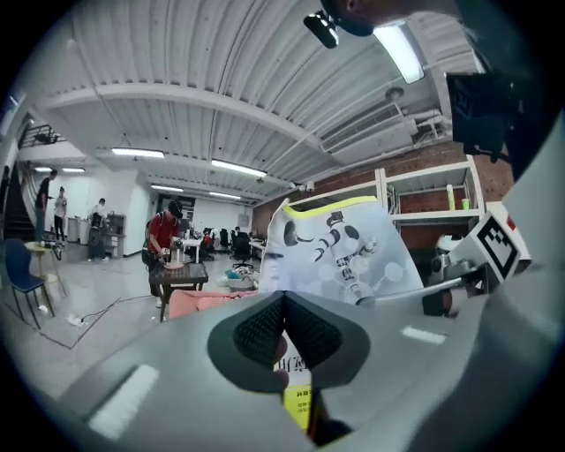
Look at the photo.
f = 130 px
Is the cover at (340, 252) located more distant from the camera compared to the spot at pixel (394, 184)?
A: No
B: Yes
A
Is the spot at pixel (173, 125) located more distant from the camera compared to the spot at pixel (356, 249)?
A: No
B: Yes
B
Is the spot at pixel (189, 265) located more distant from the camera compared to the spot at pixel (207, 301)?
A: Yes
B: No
A
